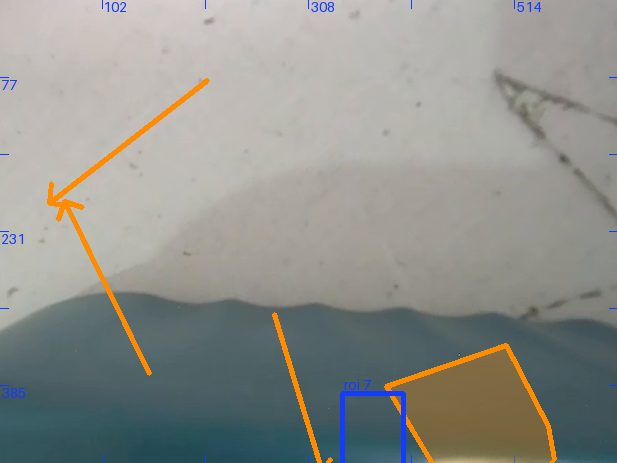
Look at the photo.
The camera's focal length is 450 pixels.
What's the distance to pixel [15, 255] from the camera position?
Approximately 87 millimeters.

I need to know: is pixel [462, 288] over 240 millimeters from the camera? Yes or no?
no

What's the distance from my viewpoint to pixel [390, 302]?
Roughly 96 millimeters from the viewpoint.

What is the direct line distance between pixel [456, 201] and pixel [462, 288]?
Just about 16 millimeters.

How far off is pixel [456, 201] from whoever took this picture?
That's 94 millimeters.

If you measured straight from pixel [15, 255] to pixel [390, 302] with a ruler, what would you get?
They're about 78 millimeters apart.

